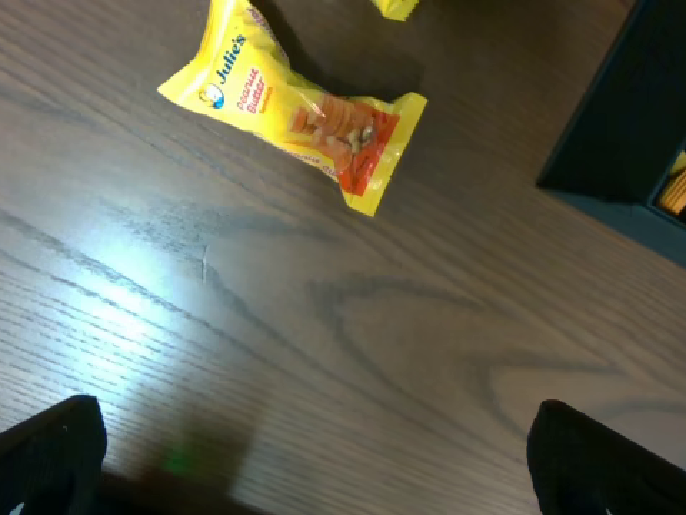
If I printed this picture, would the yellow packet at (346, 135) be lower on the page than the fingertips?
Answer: no
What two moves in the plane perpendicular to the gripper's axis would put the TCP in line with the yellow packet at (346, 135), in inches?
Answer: right by 0.6 in / up by 1.1 in
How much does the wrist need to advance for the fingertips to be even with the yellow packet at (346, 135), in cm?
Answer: about 15.2 cm
